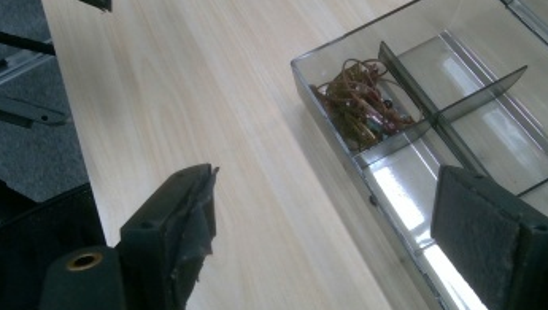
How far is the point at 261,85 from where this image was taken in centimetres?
24.7

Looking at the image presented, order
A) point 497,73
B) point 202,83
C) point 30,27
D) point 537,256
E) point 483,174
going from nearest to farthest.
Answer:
point 537,256 < point 483,174 < point 497,73 < point 202,83 < point 30,27

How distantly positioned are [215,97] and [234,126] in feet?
0.094

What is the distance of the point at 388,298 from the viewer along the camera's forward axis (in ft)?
0.593

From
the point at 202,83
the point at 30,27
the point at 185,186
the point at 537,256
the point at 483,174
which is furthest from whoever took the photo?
the point at 30,27

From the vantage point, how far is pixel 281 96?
0.789ft

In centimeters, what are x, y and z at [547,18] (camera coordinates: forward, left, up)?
(22.5, -18.5, 9.3)

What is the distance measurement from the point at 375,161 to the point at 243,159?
0.276 ft

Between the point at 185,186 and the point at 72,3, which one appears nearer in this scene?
the point at 185,186

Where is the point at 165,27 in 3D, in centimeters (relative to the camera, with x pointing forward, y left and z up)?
(28.5, 8.7, 10.3)

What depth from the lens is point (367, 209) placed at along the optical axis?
0.201 m

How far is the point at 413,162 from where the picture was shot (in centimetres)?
20.4

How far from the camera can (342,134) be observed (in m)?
0.212

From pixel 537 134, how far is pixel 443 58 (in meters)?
0.075

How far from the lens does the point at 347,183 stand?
21.0 centimetres

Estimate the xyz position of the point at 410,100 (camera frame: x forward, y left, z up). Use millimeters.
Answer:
(215, -87, 34)

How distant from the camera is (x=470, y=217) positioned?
0.080 meters

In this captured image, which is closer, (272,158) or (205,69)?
(272,158)

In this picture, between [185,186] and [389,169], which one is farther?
[389,169]

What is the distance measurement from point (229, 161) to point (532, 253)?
0.606 ft

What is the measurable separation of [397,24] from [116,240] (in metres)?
0.220

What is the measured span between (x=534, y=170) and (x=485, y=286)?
6.08 inches

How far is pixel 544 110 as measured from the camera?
0.201 metres
